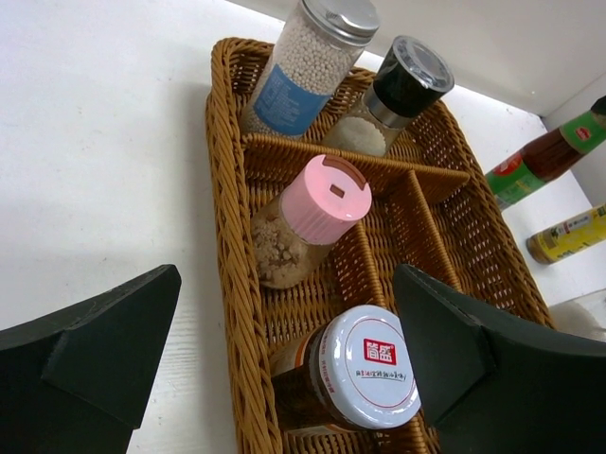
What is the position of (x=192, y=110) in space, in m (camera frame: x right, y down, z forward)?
(-0.100, -0.118, 0.356)

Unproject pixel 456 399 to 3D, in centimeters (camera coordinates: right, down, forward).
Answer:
(4.0, 4.1, 9.0)

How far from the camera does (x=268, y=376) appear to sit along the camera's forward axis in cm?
20.7

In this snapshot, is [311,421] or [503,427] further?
[311,421]

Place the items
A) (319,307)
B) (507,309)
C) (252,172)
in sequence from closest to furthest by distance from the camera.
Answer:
1. (319,307)
2. (252,172)
3. (507,309)

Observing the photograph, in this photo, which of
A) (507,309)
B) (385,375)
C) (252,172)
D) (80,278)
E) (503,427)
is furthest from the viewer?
(507,309)

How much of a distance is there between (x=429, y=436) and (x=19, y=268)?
0.317 meters

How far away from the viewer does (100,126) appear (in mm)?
304

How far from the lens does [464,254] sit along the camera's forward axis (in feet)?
1.330

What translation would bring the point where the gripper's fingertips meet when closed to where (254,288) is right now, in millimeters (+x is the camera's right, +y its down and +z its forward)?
(-21, 18, 78)

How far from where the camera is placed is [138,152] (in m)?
0.308

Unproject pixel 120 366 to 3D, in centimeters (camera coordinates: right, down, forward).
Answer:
(-4.9, 3.8, 10.3)

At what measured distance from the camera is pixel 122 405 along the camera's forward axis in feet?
0.342

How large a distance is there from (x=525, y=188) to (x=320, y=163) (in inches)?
13.27

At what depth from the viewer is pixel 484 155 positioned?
0.566 m

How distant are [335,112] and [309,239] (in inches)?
9.96

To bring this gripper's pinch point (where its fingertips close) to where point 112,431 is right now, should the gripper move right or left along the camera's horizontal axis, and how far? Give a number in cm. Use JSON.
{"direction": "left", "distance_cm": 4.5}

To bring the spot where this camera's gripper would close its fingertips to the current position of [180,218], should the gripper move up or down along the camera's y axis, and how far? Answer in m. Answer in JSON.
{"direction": "up", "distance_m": 0.027}

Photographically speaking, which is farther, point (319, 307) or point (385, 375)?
point (319, 307)

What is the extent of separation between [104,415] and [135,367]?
19mm

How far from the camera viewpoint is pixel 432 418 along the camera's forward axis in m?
0.108

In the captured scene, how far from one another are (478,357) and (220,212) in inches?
9.47

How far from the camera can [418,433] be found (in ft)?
0.748

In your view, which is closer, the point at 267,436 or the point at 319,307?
the point at 267,436

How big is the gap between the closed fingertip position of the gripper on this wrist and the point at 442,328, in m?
0.068

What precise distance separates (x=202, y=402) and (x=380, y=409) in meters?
0.122

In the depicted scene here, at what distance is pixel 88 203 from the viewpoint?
26.9 centimetres
